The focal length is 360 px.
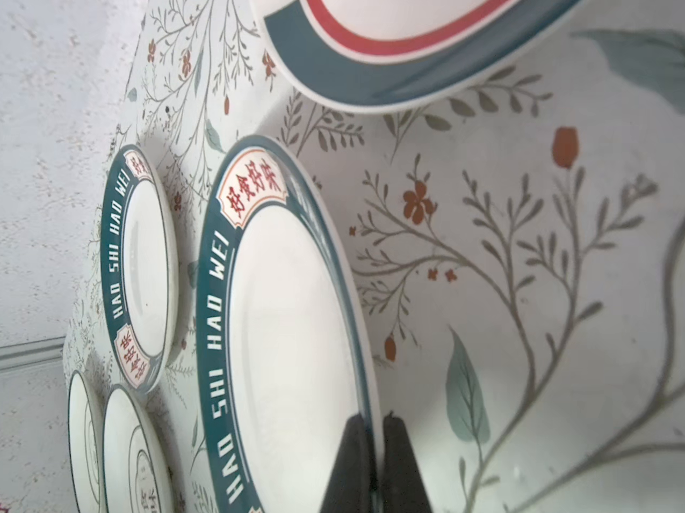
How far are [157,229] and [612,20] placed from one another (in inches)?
12.30

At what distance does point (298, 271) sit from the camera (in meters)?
0.164

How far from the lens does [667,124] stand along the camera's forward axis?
0.073m

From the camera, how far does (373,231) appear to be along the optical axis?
0.456 feet

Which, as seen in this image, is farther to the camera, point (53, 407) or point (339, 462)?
point (53, 407)

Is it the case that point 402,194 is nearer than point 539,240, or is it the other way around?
point 539,240

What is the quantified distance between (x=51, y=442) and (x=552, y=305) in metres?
0.857

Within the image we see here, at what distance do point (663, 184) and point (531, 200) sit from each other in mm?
29

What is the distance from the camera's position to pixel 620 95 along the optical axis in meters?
0.078

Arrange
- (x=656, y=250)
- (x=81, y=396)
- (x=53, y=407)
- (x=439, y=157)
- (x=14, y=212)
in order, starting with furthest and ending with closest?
(x=53, y=407) → (x=81, y=396) → (x=14, y=212) → (x=439, y=157) → (x=656, y=250)

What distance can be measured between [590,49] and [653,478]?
0.320 feet

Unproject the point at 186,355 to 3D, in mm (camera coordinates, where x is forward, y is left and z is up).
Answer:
(280, 112, -67)

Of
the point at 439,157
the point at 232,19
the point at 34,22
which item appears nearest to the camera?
the point at 439,157

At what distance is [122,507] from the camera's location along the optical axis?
1.277 feet

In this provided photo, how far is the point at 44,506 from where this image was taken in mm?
643

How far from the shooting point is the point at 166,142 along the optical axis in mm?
290

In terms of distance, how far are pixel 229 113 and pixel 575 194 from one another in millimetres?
192

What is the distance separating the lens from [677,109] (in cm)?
7.1

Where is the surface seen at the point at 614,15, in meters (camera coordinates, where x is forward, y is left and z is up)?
(0.078, -0.066, 0.054)

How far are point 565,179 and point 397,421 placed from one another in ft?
0.240

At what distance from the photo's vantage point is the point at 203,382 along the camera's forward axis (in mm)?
227

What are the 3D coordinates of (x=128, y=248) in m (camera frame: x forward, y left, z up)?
(0.353, 0.195, 0.008)

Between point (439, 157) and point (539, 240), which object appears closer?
point (539, 240)
